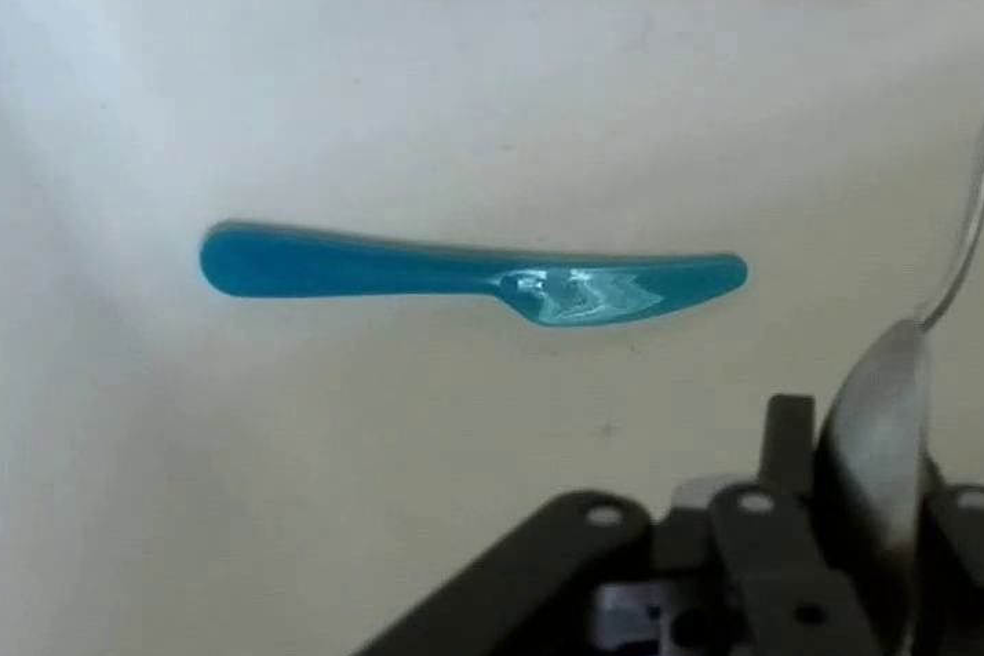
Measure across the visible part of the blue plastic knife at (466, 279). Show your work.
Physical span ≈ 16.8 cm
Edge pixels: (198, 261), (719, 296)
Span in the image = √((719 − 198)² + (296 − 261)²) = 522 px
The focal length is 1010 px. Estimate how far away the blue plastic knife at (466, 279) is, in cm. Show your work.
Distance = focal length × physical span / span in the image = 1010 × 16.8 / 522 = 32.5 cm
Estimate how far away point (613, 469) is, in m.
0.359
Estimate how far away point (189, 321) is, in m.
0.328
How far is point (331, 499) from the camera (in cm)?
35.8
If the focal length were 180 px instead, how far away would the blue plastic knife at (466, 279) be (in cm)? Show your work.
Distance = focal length × physical span / span in the image = 180 × 16.8 / 522 = 5.8 cm
